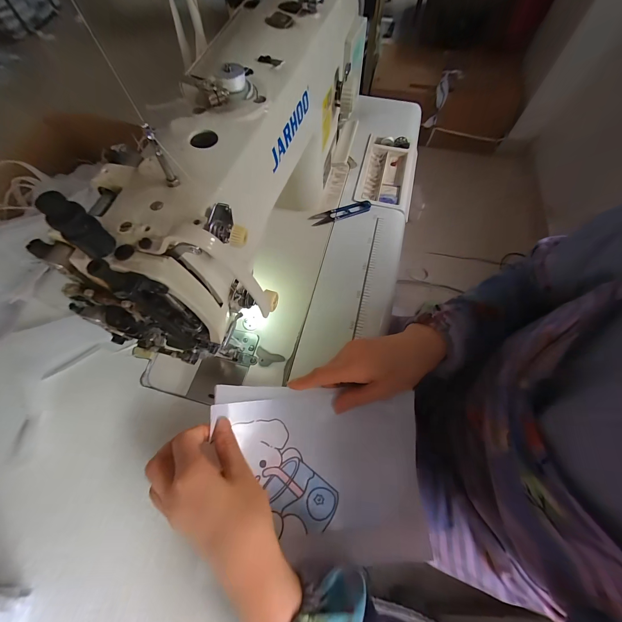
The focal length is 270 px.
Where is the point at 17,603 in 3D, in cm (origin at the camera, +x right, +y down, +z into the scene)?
(-26.7, 26.6, 25.0)

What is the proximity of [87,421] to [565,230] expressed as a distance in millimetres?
1733

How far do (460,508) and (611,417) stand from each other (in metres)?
0.309

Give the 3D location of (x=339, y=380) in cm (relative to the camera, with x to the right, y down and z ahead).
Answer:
(3.0, 7.4, 29.3)

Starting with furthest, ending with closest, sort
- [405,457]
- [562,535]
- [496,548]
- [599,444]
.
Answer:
[496,548] → [405,457] → [562,535] → [599,444]

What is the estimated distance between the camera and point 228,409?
0.297m

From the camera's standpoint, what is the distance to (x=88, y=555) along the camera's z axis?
27.6 cm

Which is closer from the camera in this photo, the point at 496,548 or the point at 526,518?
the point at 526,518

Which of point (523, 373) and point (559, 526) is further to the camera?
point (523, 373)

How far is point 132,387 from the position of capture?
34.8 cm

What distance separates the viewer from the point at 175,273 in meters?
0.170

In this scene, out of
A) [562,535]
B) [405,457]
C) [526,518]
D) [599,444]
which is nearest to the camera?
[599,444]

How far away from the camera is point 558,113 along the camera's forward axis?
1211 millimetres

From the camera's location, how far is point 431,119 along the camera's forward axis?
4.692 ft

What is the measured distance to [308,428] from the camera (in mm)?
317

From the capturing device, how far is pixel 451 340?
0.295 meters

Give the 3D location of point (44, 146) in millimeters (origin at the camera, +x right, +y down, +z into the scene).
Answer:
(-782, -482, 805)

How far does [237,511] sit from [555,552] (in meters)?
0.257

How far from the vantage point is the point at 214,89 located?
0.703 feet

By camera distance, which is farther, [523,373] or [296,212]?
[296,212]

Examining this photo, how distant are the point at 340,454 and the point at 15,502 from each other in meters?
0.341

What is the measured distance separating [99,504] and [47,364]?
182mm

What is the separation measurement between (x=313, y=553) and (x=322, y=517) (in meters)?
0.033
